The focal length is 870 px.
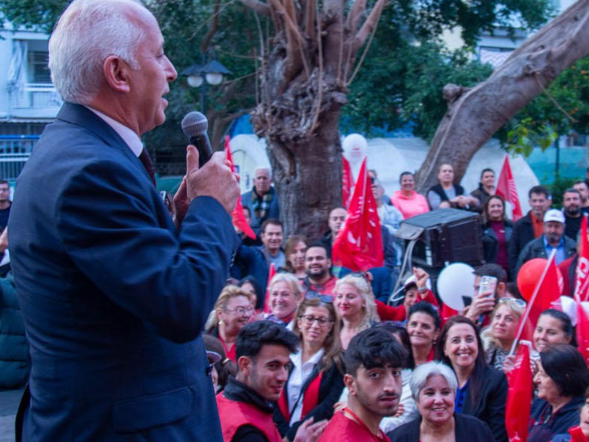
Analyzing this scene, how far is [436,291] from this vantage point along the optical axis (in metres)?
6.95

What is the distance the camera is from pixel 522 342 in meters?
4.93

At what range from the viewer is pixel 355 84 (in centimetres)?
1659

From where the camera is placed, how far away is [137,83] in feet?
6.47

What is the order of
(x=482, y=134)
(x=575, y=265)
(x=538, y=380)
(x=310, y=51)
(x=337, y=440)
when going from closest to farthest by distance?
(x=337, y=440) < (x=538, y=380) < (x=575, y=265) < (x=310, y=51) < (x=482, y=134)

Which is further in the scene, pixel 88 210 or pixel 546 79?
pixel 546 79

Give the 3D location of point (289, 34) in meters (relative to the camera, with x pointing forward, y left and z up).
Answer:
(8.38, 0.05, 1.81)

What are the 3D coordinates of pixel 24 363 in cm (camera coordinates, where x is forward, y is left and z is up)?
(611, 177, -93)

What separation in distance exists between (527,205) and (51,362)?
563 inches

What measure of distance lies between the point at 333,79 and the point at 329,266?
249 centimetres

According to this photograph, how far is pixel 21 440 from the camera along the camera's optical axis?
2121 millimetres

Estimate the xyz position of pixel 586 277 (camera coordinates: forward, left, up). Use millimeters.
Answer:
(6491, -2236, -438)

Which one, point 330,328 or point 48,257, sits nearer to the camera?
point 48,257

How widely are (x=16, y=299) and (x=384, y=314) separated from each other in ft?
7.87

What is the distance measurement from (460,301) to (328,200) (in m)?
3.00

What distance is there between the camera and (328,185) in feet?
29.3

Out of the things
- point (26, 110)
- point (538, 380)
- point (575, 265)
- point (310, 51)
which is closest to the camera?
point (538, 380)

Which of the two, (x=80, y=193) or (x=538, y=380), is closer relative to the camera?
(x=80, y=193)

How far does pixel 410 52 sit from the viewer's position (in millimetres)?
16205

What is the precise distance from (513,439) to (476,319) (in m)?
1.91

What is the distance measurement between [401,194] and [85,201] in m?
7.79

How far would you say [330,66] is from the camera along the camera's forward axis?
28.3 ft

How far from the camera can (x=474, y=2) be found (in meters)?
16.6
